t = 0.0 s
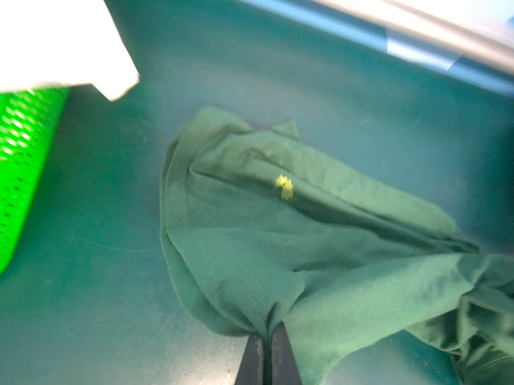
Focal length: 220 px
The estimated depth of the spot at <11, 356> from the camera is 0.185 metres.
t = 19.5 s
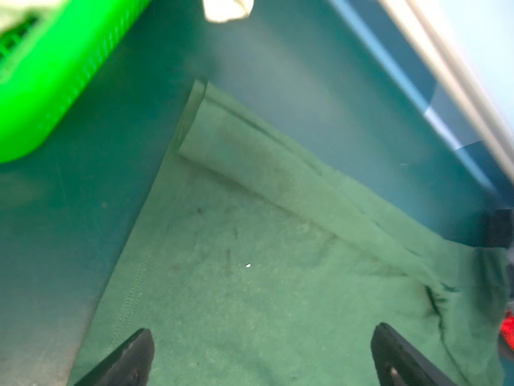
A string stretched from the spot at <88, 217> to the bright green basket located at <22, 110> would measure 0.096 metres.
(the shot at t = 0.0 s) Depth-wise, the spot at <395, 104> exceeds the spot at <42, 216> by 0.122 metres.
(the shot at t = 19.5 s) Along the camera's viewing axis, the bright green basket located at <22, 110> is 0.079 metres out.
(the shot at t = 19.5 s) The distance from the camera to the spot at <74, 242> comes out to 0.150 metres.
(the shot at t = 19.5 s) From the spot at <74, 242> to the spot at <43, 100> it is 0.103 metres.
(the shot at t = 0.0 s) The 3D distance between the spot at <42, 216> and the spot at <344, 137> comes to 0.354 metres.
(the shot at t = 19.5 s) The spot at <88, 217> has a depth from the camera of 0.155 metres.
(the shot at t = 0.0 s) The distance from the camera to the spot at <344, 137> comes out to 0.301 metres.
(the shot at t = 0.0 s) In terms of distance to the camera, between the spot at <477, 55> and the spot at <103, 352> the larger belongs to the spot at <477, 55>.
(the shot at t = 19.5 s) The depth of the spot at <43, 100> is 0.084 metres.
